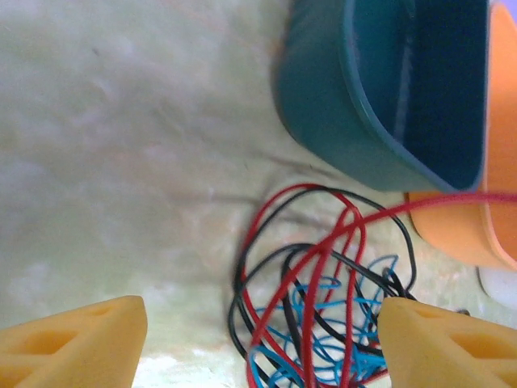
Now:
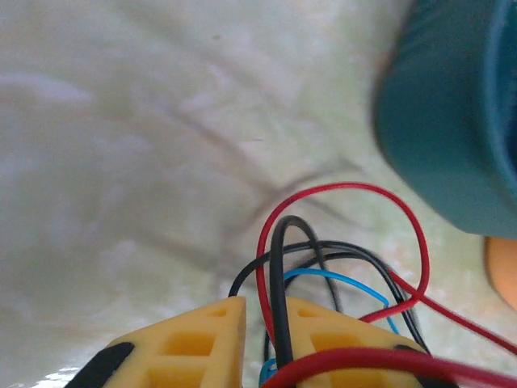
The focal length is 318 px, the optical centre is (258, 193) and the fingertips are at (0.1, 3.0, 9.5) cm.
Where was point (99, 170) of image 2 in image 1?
out of view
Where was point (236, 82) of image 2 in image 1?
[127, 92]
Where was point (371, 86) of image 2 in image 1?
[268, 73]
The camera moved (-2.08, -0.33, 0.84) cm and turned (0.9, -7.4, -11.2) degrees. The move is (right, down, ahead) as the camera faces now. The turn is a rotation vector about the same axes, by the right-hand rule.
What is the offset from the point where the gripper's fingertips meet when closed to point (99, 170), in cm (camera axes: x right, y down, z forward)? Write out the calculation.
In image 1: out of view, so can't triangulate
Estimated depth ≈ 11.1 cm
Right of the camera = (x − centre x) × depth ÷ focal length = (99 − 258) × 11.1 ÷ 318 = -5.5 cm
Down from the camera = (y − centre y) × depth ÷ focal length = (170 − 193) × 11.1 ÷ 318 = -0.8 cm
From the fingertips = (right, down, depth) − fingertips = (-5.5, -0.8, 11.1) − (0.1, 3.0, 9.5) = (-5.6, -3.8, 1.6) cm
Is that point where the fingertips would close? no
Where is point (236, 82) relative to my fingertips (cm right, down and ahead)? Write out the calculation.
In image 1: (127, 92)
Lens distortion: small
Corrected for the turn = (127, 92) rotated by (-0.9, 7.4, 11.2) degrees = (193, 83)
Disparity in x = 193 − 236 = -43 px
Pixels from centre = 193 − 258 = -65 px
Depth = (focal length × move right − pixels from centre × move ahead) ÷ disparity = (318 × (-2.08) − (-65) × 0.84) ÷ (-43) = (-661.44 − (-54.6)) ÷ (-43) = -606.84 ÷ (-43) = 14.1 cm
Right of the camera = (x − centre x) × depth ÷ focal length = (236 − 258) × 14.1 ÷ 318 = -1.0 cm
Down from the camera = (y − centre y) × depth ÷ focal length = (82 − 193) × 14.1 ÷ 318 = -4.9 cm
From the fingertips = (right, down, depth) − fingertips = (-1.0, -4.9, 14.1) − (0.1, 3.0, 9.5) = (-1.1, -7.9, 4.6) cm
Is that point where the fingertips would close? no
